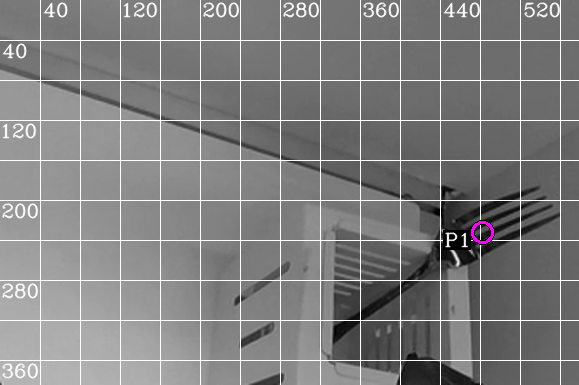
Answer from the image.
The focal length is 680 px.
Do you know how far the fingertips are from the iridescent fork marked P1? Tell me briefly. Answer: 277 mm in a straight line.
